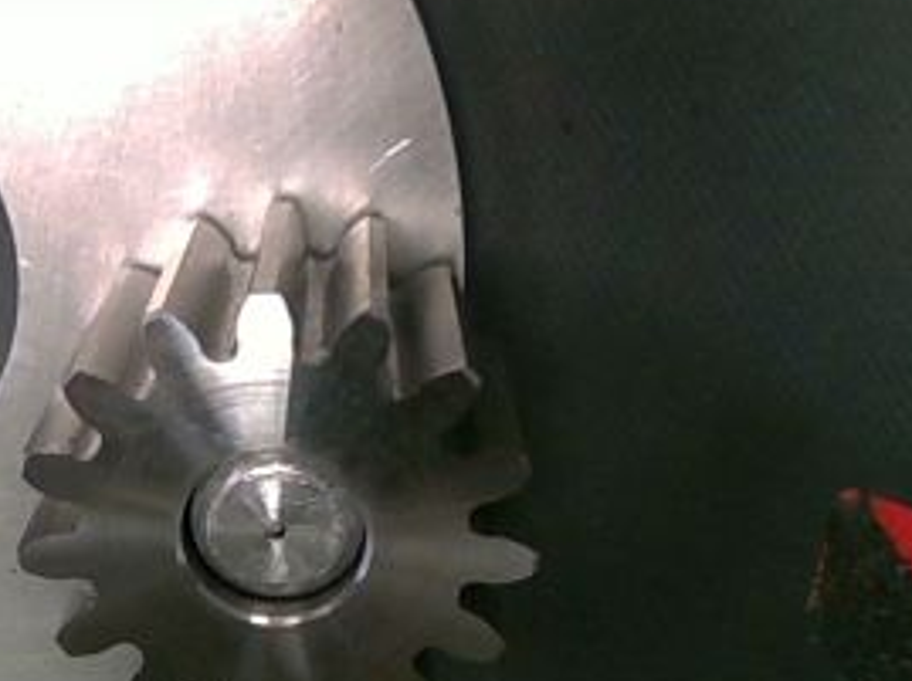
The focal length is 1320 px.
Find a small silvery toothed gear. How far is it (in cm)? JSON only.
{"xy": [272, 445], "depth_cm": 10.0}
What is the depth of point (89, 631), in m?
0.11
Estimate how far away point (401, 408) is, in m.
0.10
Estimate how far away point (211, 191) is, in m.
0.12
